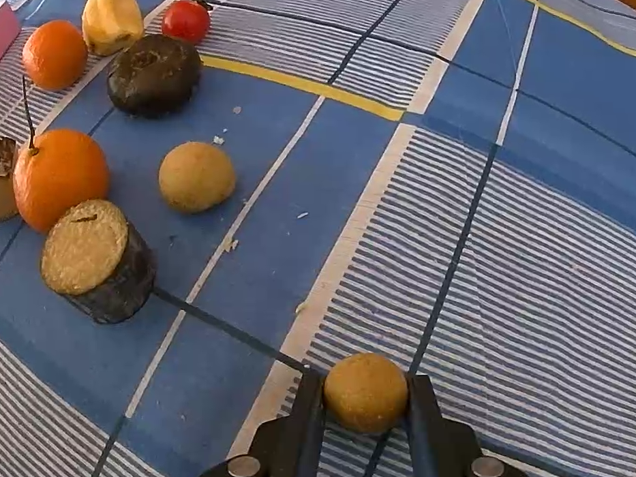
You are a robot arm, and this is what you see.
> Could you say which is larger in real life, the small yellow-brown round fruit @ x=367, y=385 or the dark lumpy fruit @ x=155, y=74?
the dark lumpy fruit
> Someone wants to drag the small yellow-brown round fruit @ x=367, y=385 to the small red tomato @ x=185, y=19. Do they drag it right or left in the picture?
left
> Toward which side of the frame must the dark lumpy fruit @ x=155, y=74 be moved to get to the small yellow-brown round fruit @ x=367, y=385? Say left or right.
right
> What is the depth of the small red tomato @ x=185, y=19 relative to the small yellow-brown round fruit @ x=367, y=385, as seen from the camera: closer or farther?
farther
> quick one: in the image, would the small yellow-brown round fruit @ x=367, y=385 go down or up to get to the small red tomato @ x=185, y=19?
up
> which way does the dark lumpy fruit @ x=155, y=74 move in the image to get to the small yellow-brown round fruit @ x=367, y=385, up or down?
down
